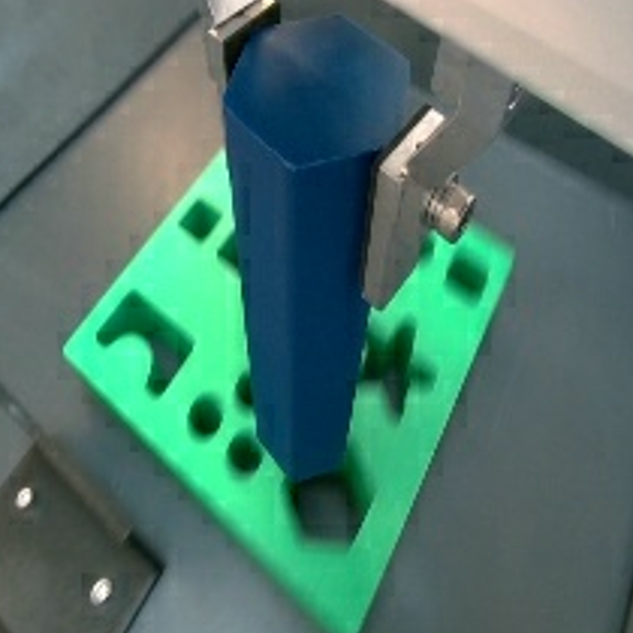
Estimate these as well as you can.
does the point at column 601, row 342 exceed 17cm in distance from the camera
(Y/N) Y
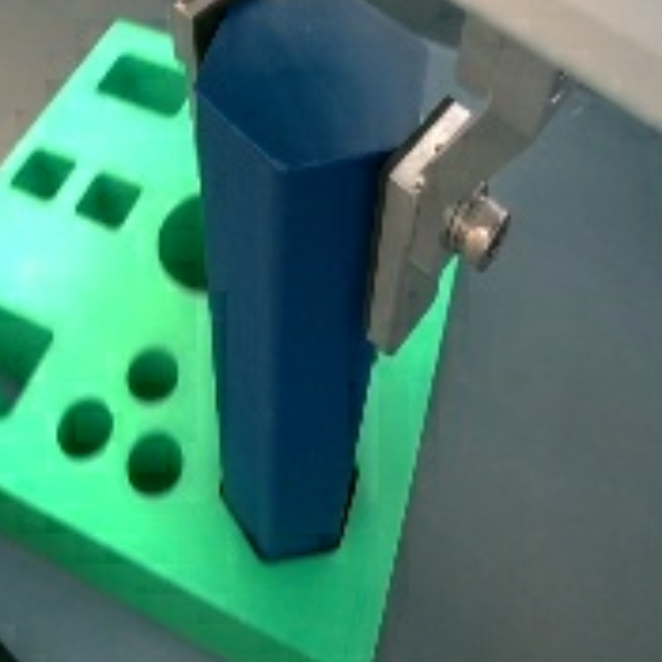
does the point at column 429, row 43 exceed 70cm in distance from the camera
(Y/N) N
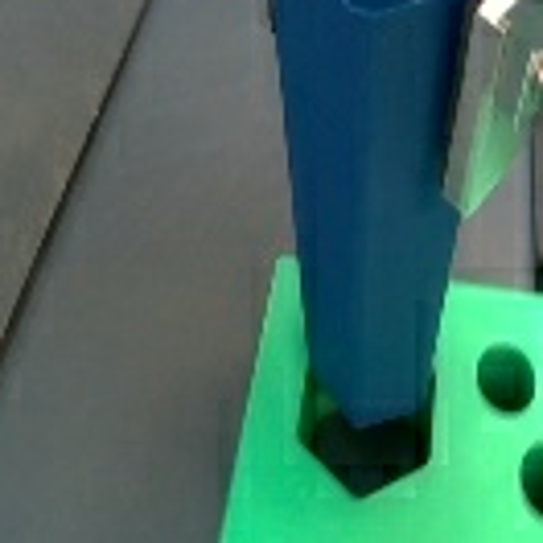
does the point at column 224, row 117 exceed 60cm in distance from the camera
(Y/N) N
